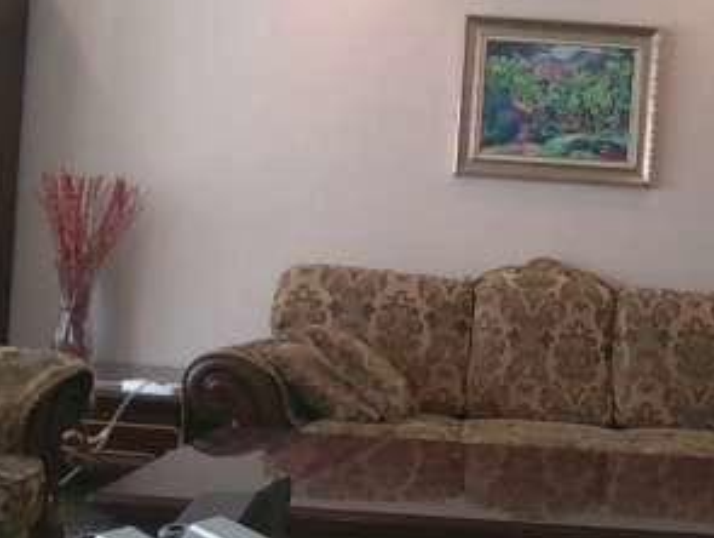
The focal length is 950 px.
Compute the depth of the surface at (199,262) in camera coordinates. (Unit: m) Reply in plain English. -> Roughly 3.95 meters from the viewpoint.
What distance is the surface at (611,367) from the camera at (m)? Reply in plain English. -> Estimated at 3.41 meters.
Tell me how far it is between the surface at (649,224) and the surface at (112,267). (Unit: m) Reply in plain English. -> 2.18 meters
Is the surface at (688,488) nearer the camera than the surface at (112,267), or is it the reverse? Reply in plain English. -> The nearer one is the surface at (688,488).
Report the depth value at the surface at (502,81). (Unit: m) Reply in plain English. -> It's 3.77 meters away.
